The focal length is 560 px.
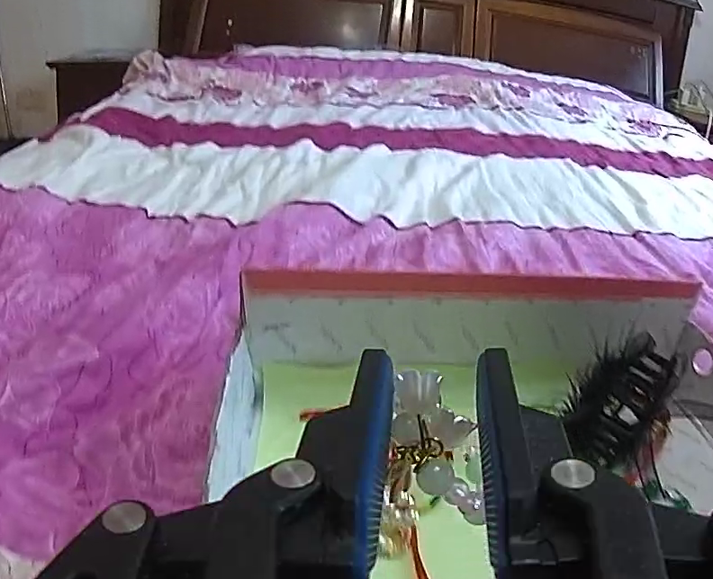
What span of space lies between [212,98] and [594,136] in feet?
2.726

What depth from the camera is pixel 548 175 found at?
0.750 metres

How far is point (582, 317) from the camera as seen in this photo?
30.0cm

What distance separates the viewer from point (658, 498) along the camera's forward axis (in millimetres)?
243

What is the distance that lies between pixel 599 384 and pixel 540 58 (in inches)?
69.40

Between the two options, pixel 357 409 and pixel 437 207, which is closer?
pixel 357 409

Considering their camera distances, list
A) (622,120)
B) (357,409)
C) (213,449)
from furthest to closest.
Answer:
1. (622,120)
2. (213,449)
3. (357,409)

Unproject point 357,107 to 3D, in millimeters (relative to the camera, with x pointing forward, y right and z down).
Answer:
(1103, -2, -376)

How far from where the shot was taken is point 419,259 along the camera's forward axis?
1.564 feet

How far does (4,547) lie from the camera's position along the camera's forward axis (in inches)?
7.64

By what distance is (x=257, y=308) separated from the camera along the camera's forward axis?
0.952 feet

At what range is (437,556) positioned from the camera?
8.86 inches

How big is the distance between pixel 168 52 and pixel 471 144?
4.756 ft

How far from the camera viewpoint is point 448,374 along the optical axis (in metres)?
0.316

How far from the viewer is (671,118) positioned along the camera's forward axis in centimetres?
135.7

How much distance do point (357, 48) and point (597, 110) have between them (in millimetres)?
831

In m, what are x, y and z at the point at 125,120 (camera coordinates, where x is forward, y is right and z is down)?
(0.882, -0.414, -0.285)

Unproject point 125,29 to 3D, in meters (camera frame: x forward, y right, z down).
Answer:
(1.829, -0.922, -0.964)

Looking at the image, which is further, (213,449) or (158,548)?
(213,449)

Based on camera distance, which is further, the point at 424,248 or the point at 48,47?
the point at 48,47

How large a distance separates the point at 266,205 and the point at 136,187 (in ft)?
0.536

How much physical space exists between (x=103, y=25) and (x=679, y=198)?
2048 millimetres

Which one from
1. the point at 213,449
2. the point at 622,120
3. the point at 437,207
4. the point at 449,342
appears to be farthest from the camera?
the point at 622,120
